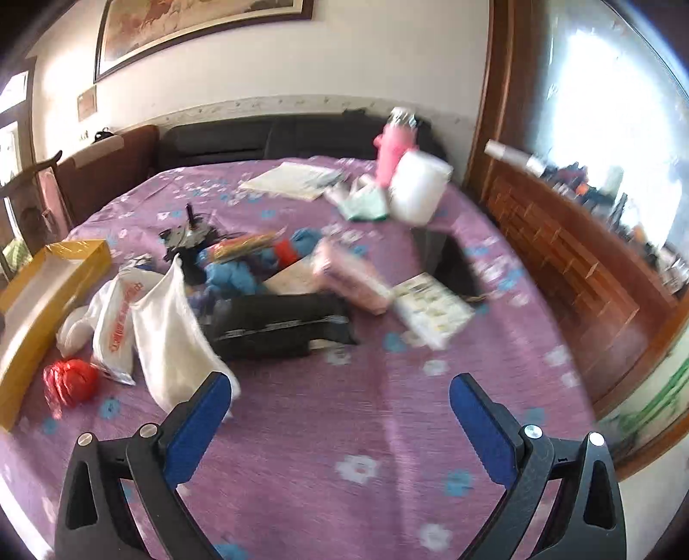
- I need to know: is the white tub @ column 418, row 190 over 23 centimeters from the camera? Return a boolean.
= true
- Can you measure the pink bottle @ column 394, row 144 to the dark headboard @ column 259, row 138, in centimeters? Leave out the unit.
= 119.7
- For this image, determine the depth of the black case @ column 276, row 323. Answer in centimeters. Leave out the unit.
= 19.5
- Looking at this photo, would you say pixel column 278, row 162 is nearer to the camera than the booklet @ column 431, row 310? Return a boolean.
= false
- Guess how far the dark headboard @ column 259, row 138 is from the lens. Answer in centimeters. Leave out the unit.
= 131.2
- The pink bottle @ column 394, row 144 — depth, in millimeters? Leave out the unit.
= 480
